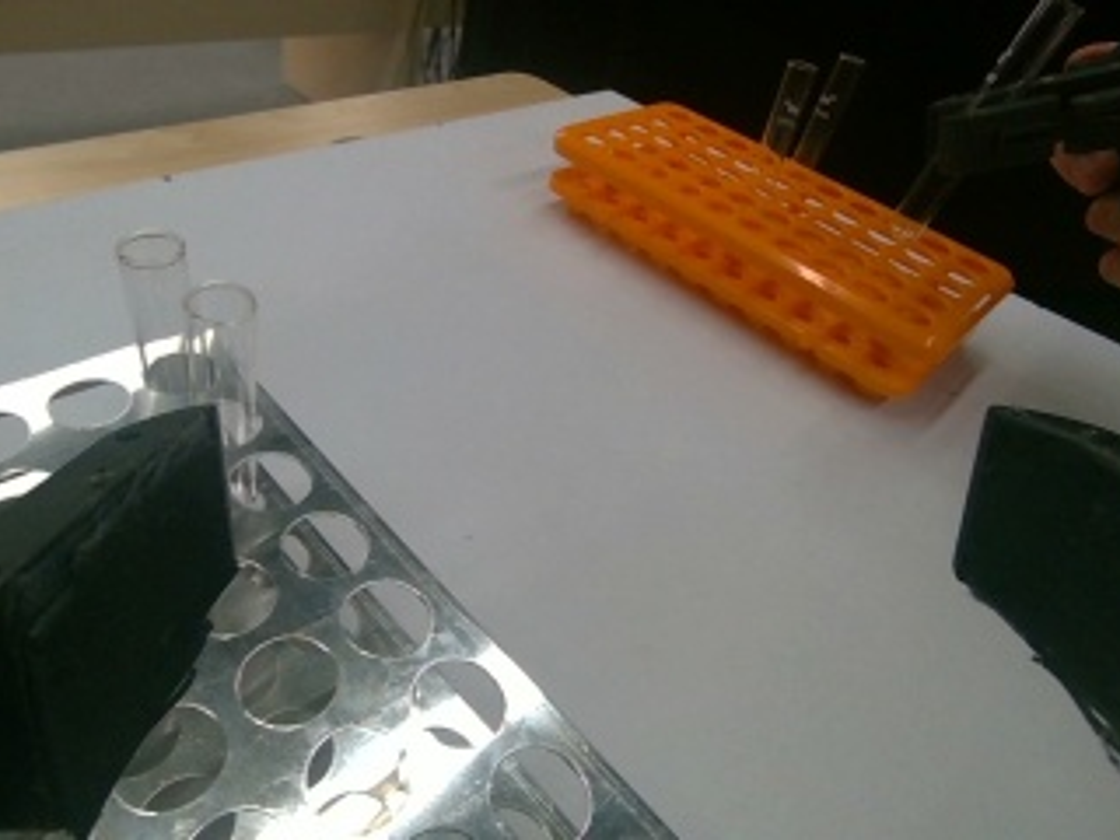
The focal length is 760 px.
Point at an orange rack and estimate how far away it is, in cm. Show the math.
Pixel: (831, 271)
Opposite edges: (560, 131), (958, 343)
Span in the image = √((958 − 560)² + (343 − 131)²) = 451 px
Physical span ≈ 23.9 cm
Depth = focal length × physical span / span in the image = 760 × 23.9 / 451 = 40.3 cm
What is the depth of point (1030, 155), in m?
0.291
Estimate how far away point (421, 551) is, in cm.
26.2
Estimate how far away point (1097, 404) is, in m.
0.415
